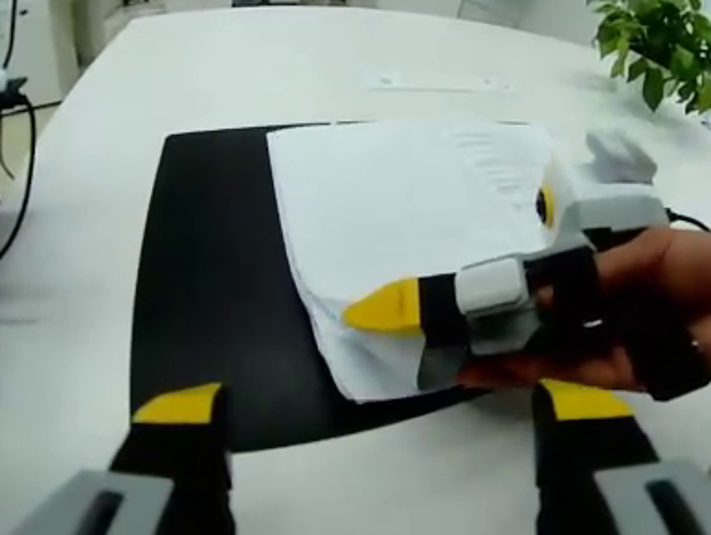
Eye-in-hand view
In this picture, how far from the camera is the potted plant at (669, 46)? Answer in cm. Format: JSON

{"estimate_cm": 53.7}

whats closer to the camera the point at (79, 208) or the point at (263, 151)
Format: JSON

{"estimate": "point at (79, 208)"}

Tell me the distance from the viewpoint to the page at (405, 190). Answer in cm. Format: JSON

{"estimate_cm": 33.1}

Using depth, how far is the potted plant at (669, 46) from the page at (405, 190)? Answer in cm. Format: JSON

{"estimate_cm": 79.1}

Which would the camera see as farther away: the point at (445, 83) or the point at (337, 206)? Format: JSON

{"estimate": "point at (445, 83)"}

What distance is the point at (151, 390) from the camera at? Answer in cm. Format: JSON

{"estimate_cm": 19.2}

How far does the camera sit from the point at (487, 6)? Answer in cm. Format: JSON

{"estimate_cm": 282.3}

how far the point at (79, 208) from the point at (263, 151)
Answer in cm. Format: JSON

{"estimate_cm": 18.8}

